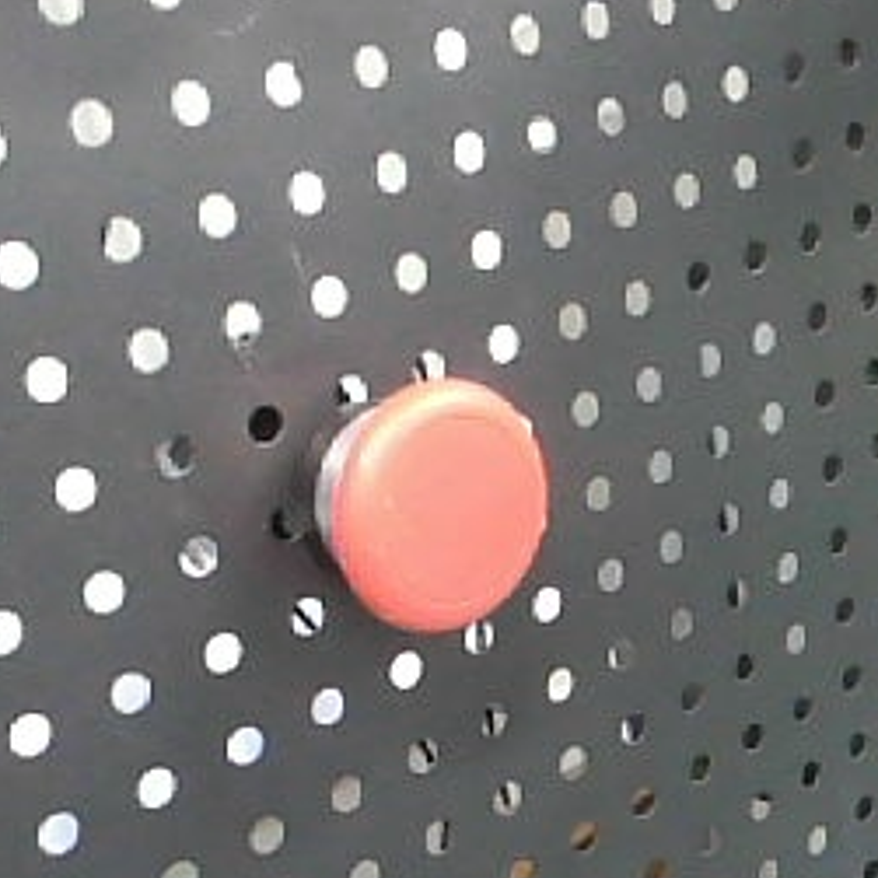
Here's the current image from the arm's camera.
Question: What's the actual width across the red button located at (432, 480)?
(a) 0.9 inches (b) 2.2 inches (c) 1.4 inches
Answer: (c)

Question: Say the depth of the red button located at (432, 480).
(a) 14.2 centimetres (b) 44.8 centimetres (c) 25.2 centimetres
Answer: (c)

